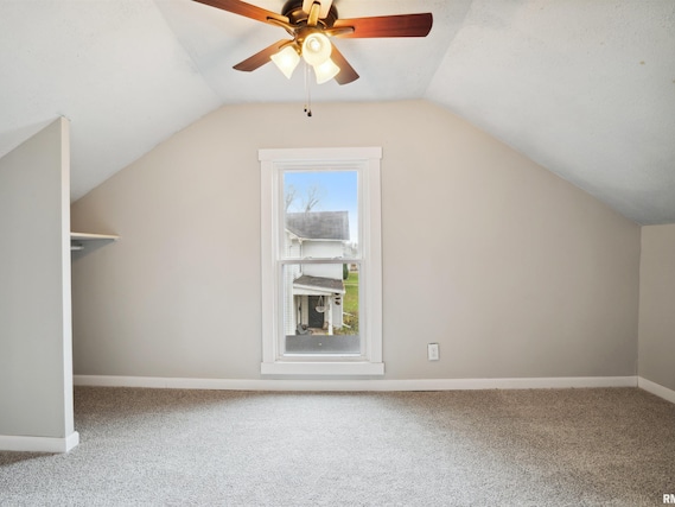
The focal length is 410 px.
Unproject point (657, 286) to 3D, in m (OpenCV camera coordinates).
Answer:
(2.37, 0.25, 3.11)

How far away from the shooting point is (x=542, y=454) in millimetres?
2240

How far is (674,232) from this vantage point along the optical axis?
295 centimetres

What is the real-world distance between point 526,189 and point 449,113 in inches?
33.3

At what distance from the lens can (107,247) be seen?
10.6 ft

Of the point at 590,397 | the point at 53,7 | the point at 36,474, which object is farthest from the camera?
the point at 590,397

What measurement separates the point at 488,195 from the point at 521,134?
1.65 feet

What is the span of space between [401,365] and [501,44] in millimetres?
2276

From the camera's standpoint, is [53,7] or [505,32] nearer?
[53,7]

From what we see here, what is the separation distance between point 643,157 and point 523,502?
6.58 feet

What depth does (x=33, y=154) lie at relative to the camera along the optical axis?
221 centimetres

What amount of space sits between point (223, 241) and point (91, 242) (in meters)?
1.09

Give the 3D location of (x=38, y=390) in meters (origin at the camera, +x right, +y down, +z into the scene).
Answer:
(-1.70, 0.77, 2.23)

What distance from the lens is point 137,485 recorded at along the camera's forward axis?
1.93m

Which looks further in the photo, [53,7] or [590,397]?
[590,397]

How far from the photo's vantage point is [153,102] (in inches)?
105

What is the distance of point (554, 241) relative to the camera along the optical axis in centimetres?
325

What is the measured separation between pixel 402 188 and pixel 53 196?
234 cm

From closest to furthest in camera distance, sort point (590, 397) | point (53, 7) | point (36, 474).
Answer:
point (53, 7) < point (36, 474) < point (590, 397)

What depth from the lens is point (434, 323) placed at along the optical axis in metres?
3.25

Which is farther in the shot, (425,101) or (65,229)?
(425,101)

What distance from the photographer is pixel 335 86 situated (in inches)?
115

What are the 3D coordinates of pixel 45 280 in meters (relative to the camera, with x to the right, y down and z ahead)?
(-1.64, 0.15, 2.22)
